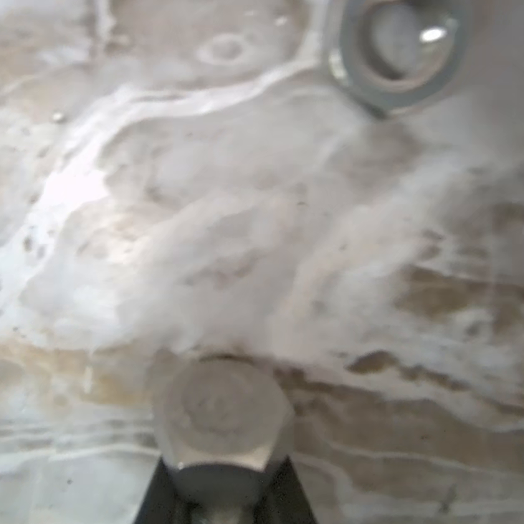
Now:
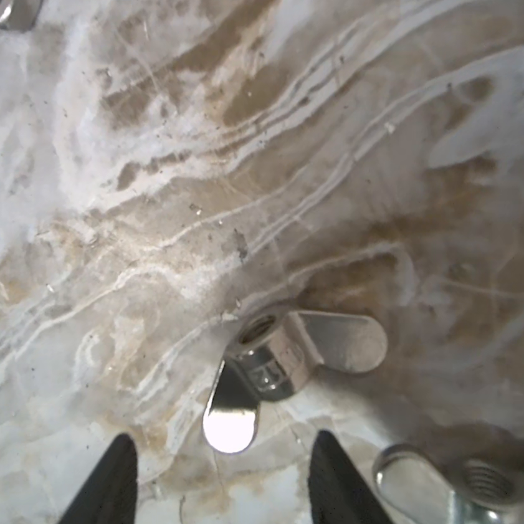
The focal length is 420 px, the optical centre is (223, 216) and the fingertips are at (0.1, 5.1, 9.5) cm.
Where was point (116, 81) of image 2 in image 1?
[442, 259]
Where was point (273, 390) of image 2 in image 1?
out of view
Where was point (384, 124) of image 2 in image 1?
out of view
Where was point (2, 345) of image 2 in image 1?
[37, 435]
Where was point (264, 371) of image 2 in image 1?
out of view
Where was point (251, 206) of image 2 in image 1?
[490, 474]
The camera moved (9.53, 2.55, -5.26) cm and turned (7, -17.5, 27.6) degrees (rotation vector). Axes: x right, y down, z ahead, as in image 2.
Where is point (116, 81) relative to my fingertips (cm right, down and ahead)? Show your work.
Same point in image 1: (442, 259)
Lens distortion: small
Corrected for the turn = (442, 259) rotated by (-7, 17.5, -27.6) degrees = (647, 156)
Shift in x = 647 - 116 = 531 px
Pixels from centre = 647 - 223 = 424 px
Depth = (focal length * move right - pixels from centre * move ahead) / shift = (420 * 9.53 - 424 * (-5.26)) / 531 = (4002.6 - (-2230.24)) / 531 = 6232.84 / 531 = 11.7 cm
Right of the camera ≈ -3.0 cm
Down from the camera ≈ -3.5 cm
From the fingertips = (right, down, depth) - fingertips = (-3.0, -3.5, 11.7) - (0.1, 5.1, 9.5) = (-3.1, -8.6, 2.2) cm
Is that point where the fingertips would close? no
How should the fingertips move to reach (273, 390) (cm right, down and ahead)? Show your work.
Same point in image 1: out of view, so can't triangulate
Depth ≈ 11.1 cm
Right of the camera ≈ 1.3 cm
Down from the camera ≈ 4.3 cm
From the fingertips = (right, down, depth) - fingertips = (1.3, 4.3, 11.1) - (0.1, 5.1, 9.5) = (1.2, -0.8, 1.6) cm
Is that point where the fingertips would close? no
